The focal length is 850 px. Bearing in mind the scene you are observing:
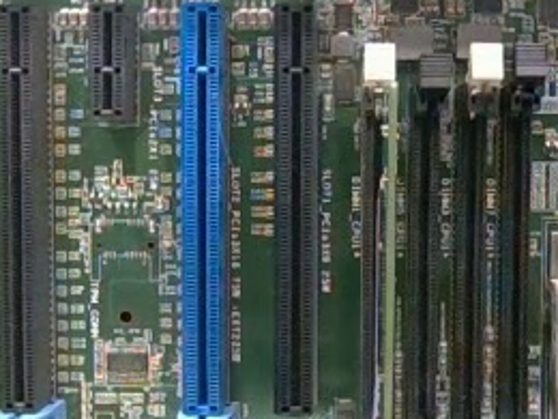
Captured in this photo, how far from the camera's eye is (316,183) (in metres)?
0.192

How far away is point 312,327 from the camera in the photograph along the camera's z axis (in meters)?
0.192

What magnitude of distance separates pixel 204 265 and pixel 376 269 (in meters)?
0.038

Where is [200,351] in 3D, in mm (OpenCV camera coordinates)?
(-17, 32, 191)

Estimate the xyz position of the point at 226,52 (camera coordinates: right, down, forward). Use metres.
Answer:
(-0.012, -0.036, 0.194)

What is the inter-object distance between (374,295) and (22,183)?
0.274ft

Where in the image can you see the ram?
[389, 295]

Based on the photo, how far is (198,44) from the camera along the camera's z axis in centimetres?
18.7

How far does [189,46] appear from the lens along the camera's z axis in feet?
0.614

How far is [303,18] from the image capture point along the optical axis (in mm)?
187

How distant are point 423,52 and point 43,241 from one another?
0.096 metres

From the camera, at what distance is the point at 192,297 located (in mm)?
192

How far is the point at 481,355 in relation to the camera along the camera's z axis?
7.46 inches

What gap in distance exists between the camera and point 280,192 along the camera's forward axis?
191 mm

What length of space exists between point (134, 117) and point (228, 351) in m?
0.057
